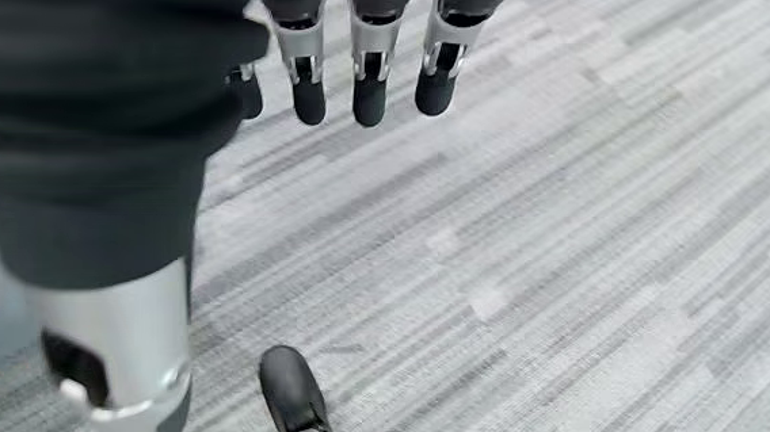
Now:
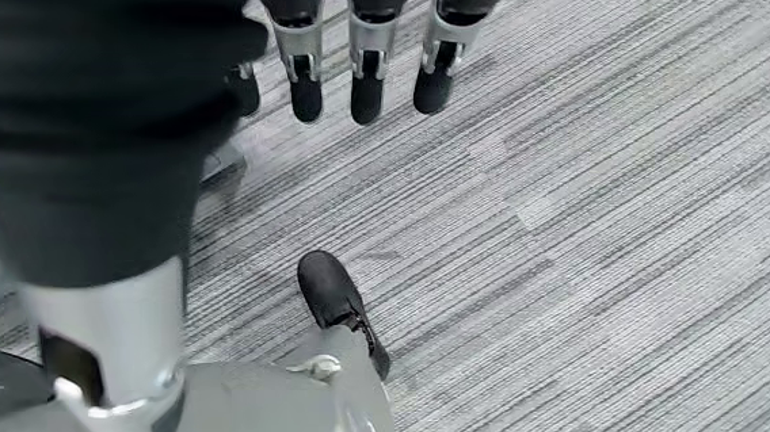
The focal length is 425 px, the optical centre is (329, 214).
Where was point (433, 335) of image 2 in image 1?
out of view
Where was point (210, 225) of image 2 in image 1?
hidden
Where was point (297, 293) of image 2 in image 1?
[257, 394]
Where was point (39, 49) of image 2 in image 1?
on the gripper
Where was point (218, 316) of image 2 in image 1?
hidden
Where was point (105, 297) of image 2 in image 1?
on the gripper
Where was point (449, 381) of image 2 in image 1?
out of view
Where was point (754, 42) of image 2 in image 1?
[658, 151]
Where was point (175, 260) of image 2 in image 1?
on the gripper
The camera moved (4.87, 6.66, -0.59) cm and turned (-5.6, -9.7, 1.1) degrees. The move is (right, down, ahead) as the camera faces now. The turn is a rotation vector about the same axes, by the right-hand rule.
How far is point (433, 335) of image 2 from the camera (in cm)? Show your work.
Same point in image 1: out of view, so can't triangulate
Depth ≈ 55.8 cm
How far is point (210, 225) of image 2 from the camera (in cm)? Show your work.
Same point in image 1: hidden, so can't triangulate
Depth ≈ 60.0 cm
